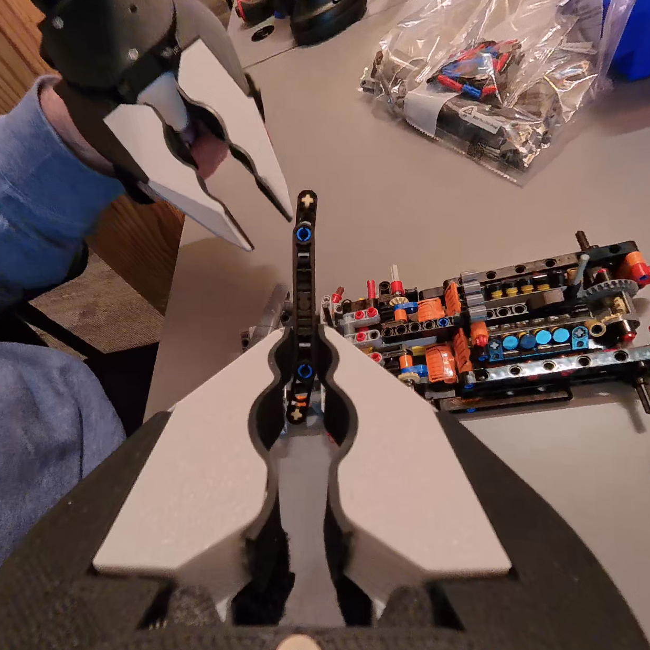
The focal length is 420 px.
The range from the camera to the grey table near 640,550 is 8 in.
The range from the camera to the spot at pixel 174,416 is 4 in.
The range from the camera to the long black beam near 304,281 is 6 in.
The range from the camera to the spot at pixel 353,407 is 4 in.
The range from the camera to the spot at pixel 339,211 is 15 in.
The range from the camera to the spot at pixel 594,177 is 12 in.
